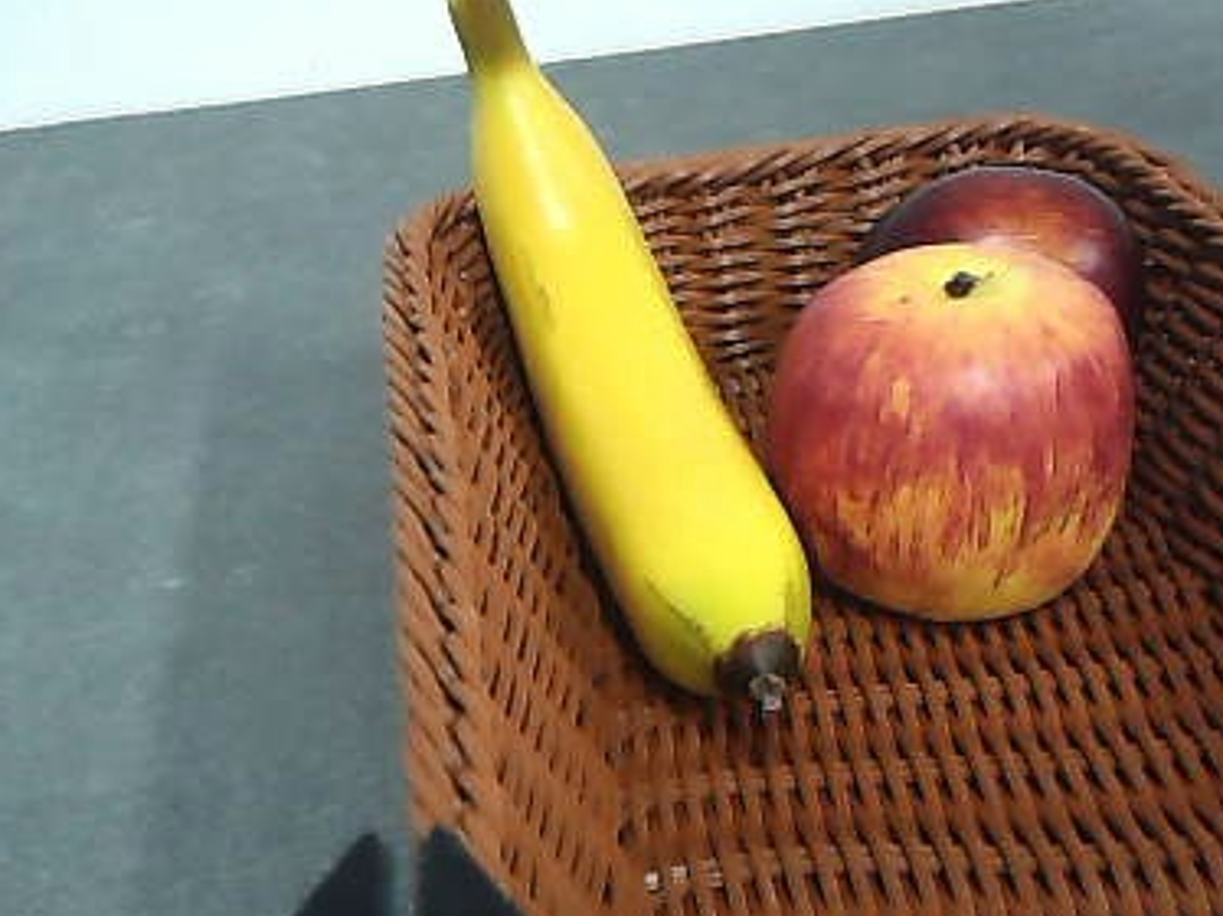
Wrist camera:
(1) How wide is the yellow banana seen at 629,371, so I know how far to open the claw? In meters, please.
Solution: 0.038
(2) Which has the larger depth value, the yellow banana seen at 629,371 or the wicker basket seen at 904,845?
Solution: yellow banana
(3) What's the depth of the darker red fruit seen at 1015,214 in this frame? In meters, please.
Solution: 0.328
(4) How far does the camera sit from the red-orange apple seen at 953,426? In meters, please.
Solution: 0.277
